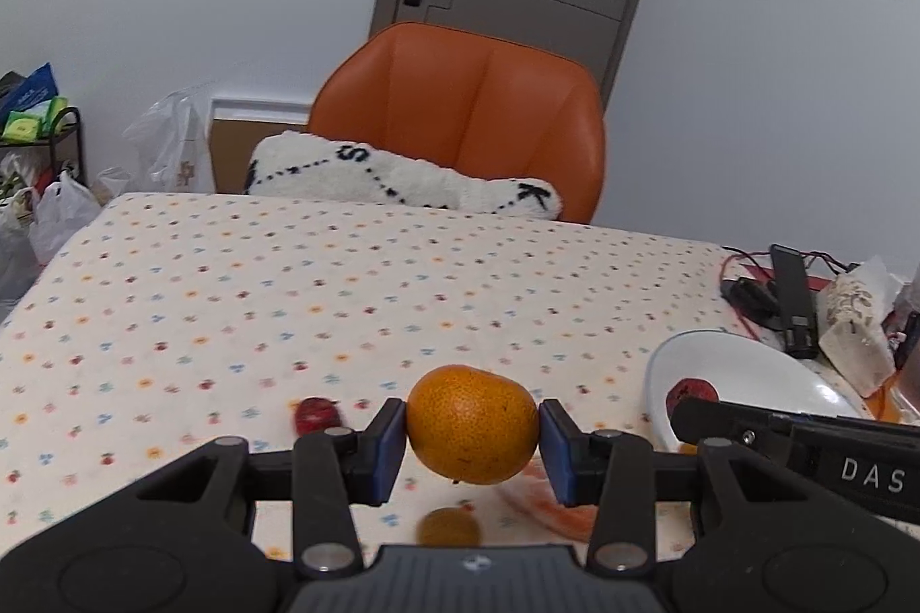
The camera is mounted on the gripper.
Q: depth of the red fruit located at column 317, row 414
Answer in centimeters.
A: 22.7 cm.
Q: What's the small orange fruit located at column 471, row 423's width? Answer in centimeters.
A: 3.9 cm.
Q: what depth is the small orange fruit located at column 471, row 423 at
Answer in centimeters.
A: 13.5 cm.
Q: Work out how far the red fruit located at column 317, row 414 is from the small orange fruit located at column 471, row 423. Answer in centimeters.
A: 12.1 cm.
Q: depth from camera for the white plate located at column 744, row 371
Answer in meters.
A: 0.333 m.
